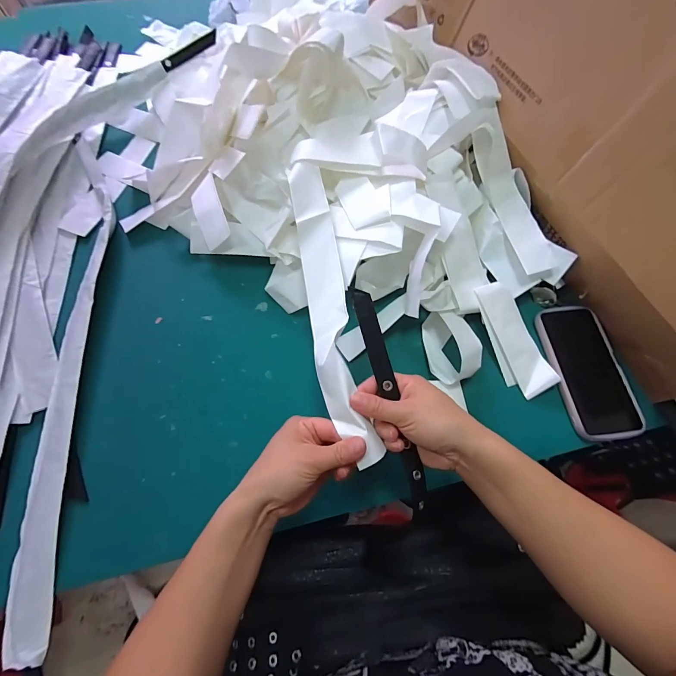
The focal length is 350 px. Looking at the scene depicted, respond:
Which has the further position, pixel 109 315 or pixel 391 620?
pixel 109 315

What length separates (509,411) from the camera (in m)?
0.433

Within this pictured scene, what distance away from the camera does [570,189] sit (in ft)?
1.410

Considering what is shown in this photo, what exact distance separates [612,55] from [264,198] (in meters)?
0.428

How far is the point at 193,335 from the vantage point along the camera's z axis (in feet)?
1.510

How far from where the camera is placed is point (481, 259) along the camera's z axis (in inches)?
18.72

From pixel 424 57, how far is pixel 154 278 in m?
0.538

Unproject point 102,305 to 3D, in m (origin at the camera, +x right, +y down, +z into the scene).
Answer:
(-0.312, -0.042, 0.457)

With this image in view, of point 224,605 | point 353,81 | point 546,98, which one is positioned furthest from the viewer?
point 353,81

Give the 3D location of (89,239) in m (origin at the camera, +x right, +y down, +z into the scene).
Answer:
(-0.379, -0.151, 0.528)

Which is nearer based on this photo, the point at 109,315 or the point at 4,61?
the point at 109,315

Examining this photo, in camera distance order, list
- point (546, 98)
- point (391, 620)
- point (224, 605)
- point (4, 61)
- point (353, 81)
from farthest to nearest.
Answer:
1. point (4, 61)
2. point (353, 81)
3. point (546, 98)
4. point (391, 620)
5. point (224, 605)

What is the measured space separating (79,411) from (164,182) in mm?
363

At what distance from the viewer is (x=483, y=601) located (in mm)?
405

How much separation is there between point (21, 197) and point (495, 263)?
2.267 feet

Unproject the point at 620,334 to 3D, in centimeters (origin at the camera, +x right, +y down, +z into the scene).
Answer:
(35.6, -0.5, 43.6)

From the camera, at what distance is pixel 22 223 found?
498 mm

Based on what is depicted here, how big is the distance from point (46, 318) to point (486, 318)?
22.74 inches

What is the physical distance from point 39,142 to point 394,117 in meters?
0.550

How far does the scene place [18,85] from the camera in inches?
23.87

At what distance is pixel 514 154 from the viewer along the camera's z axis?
0.490m

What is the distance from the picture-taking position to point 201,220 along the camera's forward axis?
0.488m
